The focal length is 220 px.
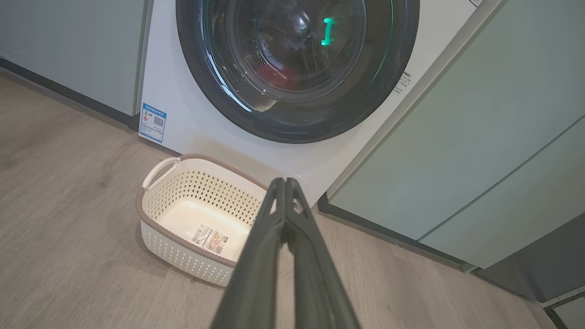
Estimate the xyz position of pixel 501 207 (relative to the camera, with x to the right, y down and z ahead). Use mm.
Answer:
(718, 168, 736)

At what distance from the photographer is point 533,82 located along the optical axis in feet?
1.632

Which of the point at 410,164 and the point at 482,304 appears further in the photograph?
the point at 482,304

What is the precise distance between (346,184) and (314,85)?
33.4 cm

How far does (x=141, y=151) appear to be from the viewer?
68.7cm

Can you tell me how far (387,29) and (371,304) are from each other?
0.724 meters

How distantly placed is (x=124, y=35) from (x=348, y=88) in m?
0.543

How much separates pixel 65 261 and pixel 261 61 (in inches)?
22.87

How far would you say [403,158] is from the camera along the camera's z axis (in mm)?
645

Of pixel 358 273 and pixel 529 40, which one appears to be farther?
pixel 358 273

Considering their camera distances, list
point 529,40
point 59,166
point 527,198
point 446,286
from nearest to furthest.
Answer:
point 529,40, point 59,166, point 527,198, point 446,286

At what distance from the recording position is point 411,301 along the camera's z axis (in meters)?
0.735

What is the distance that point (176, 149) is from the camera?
2.297 feet

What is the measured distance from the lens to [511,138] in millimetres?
586

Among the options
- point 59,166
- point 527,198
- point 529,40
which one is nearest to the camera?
point 529,40

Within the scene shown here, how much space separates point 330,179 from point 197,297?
461 mm

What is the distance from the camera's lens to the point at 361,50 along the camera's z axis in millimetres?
495

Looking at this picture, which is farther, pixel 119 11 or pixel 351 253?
pixel 351 253

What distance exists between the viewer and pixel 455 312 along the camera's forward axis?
0.795 metres

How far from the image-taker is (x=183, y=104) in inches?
23.80

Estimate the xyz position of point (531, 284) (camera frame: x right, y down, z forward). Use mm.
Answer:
(1213, 640, 1045)

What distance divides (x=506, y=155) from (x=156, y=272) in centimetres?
94.5

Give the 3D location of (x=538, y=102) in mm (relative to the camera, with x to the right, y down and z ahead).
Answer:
(615, -139, 524)
